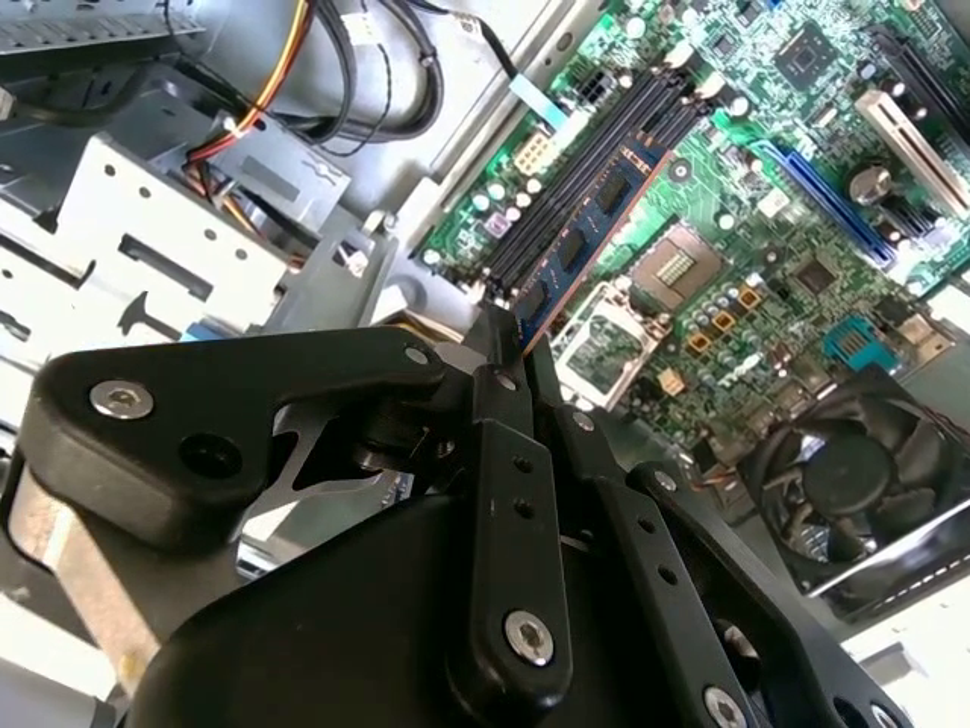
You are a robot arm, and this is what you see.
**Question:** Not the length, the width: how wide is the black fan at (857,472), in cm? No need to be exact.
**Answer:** 9cm

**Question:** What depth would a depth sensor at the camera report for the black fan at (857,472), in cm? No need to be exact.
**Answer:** 29cm

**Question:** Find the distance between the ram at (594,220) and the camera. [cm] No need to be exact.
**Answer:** 14cm

